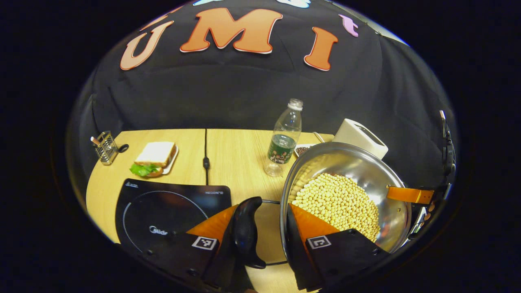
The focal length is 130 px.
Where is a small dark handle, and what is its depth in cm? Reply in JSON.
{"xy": [245, 227], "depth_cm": 9.0}
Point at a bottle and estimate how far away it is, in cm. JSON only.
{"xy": [288, 125], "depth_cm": 22.9}
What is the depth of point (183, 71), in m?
0.338
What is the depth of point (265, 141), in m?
0.474
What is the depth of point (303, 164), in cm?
16.4
